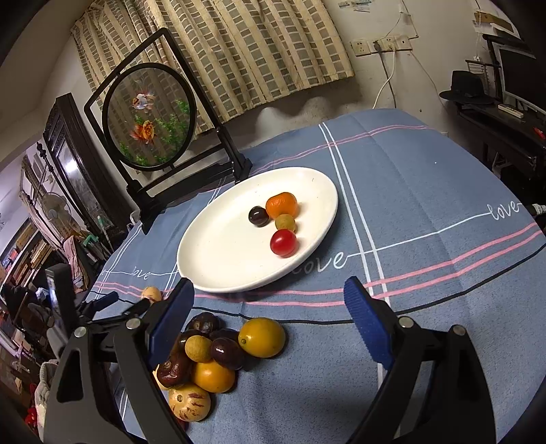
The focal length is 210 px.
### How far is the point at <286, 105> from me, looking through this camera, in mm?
Looks like 954 millimeters.

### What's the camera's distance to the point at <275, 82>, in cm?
I'd estimate 81.3 centimeters.

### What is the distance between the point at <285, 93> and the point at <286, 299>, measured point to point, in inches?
It comes to 36.8 inches.

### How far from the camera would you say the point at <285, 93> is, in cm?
Somewhere near 84.2 centimeters.

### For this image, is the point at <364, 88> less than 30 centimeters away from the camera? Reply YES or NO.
NO.

